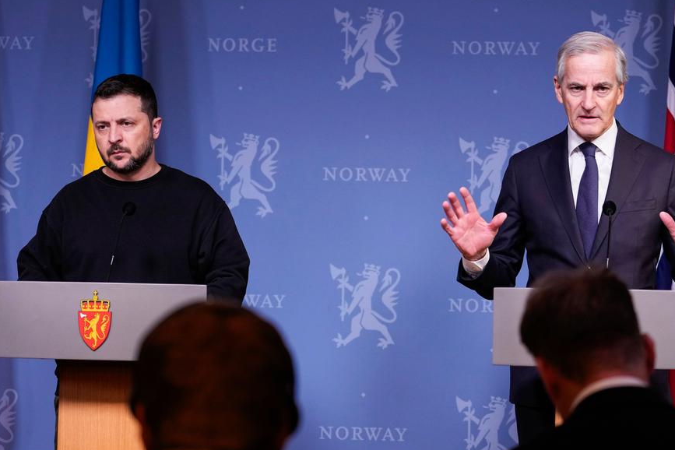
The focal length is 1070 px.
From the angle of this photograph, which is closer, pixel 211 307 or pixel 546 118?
pixel 211 307

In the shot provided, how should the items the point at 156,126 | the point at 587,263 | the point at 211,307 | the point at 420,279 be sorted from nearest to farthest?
1. the point at 211,307
2. the point at 587,263
3. the point at 156,126
4. the point at 420,279

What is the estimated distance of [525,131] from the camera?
16.5 feet

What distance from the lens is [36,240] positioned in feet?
12.7

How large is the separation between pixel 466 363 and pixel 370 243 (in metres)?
0.72

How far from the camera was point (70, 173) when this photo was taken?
5217mm

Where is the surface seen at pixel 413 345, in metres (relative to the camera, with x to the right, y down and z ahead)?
(0.36, 0.57, 5.03)

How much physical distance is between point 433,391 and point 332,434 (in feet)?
1.71

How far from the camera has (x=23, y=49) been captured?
17.3 feet

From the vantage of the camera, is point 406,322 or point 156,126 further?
point 406,322

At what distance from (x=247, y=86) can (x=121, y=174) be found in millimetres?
1368

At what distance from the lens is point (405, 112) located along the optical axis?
16.7 feet

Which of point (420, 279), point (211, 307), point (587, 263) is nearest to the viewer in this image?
point (211, 307)

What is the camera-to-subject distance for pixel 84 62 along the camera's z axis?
524 cm

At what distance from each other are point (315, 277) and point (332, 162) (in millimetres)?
555

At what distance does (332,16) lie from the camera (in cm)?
512

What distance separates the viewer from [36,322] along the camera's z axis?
125 inches

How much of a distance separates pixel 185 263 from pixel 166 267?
7cm

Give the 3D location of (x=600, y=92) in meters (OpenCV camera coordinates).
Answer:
(0.88, -0.44, 3.52)

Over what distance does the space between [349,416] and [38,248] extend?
6.03ft

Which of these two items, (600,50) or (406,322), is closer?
(600,50)

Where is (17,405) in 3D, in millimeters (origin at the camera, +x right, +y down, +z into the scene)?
(-1532, 863, 5210)

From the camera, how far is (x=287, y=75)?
5.13 meters
